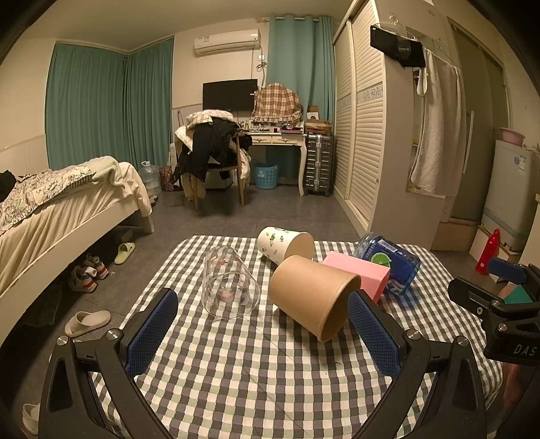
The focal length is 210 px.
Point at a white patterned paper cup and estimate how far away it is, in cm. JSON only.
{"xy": [285, 245], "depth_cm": 31.1}
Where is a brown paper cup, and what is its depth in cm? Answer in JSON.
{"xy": [312, 295], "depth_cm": 20.3}
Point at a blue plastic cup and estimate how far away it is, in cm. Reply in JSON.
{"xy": [392, 263], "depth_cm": 27.4}
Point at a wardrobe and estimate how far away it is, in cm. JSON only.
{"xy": [368, 135], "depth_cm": 134.7}
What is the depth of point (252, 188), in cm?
258.7
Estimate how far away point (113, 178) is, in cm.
102.7
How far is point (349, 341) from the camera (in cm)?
21.6
